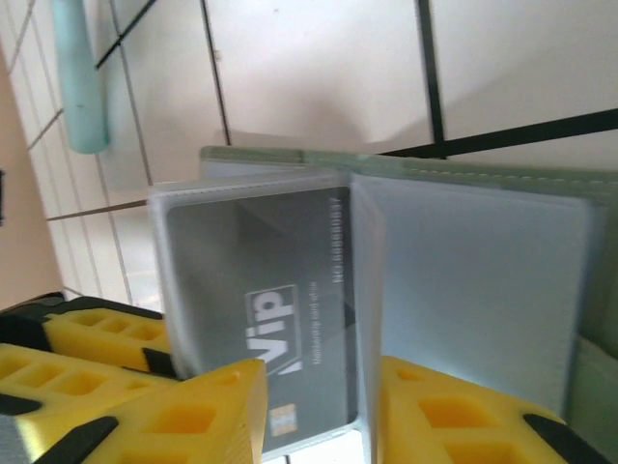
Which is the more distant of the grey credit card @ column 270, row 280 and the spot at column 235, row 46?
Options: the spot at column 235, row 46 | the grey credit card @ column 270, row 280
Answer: the spot at column 235, row 46
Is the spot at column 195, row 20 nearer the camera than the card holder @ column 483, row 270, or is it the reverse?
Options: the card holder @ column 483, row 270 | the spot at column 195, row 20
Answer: the card holder @ column 483, row 270
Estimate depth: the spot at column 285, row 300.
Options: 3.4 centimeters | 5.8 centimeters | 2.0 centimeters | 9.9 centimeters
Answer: 9.9 centimeters
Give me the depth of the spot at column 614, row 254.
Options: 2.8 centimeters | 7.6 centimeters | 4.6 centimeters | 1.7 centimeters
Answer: 7.6 centimeters
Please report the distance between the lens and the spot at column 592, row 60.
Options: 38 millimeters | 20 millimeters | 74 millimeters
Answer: 74 millimeters
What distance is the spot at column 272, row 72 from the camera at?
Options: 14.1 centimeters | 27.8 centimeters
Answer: 14.1 centimeters
